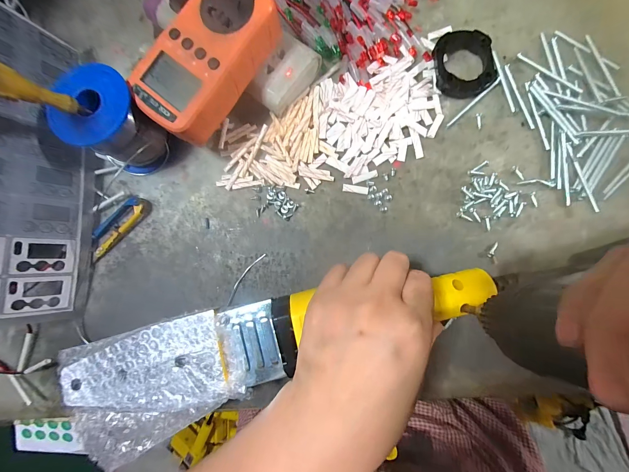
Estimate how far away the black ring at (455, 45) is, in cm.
24.0
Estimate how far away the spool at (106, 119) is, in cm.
23.5
